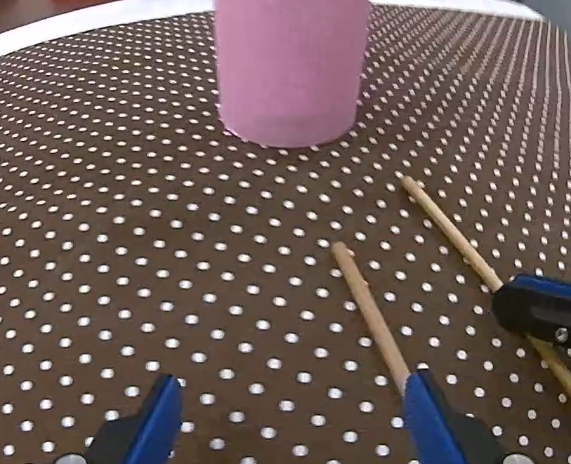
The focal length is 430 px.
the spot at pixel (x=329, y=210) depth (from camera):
199 mm
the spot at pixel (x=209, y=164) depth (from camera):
218 mm
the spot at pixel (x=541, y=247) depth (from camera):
189 mm
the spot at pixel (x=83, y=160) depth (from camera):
222 mm
